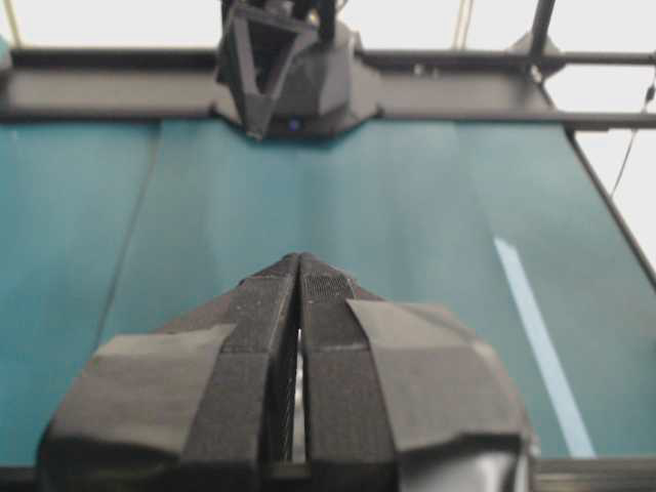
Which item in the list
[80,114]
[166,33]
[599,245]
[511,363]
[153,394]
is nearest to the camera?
[153,394]

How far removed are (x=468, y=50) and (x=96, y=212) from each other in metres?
0.540

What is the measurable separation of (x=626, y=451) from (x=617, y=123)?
46.8 centimetres

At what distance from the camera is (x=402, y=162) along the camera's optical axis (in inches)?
26.85

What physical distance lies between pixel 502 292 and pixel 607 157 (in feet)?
1.102

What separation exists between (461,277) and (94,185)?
0.363 metres

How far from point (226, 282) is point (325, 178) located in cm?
17.8

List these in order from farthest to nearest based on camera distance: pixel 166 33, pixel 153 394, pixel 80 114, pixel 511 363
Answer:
pixel 166 33
pixel 80 114
pixel 511 363
pixel 153 394

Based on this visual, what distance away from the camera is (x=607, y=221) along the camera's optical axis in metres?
0.606

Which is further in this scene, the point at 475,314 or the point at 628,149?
the point at 628,149

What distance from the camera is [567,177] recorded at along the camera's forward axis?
0.666 metres

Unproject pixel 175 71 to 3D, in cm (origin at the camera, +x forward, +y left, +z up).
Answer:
(85.3, 18.4, 22.3)

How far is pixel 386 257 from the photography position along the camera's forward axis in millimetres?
556

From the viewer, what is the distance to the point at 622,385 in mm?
451

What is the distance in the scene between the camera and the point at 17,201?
2.022 ft

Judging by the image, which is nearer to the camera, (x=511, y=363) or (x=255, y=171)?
(x=511, y=363)

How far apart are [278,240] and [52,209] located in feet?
0.710

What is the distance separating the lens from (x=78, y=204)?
24.14 inches

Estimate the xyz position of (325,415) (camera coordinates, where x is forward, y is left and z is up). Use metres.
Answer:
(0.069, -0.001, -0.019)

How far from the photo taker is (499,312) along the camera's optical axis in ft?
1.664

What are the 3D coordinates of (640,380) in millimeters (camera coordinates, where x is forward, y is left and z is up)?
(456, -227, -98)

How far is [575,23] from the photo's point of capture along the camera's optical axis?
3.263 feet

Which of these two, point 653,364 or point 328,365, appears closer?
point 328,365
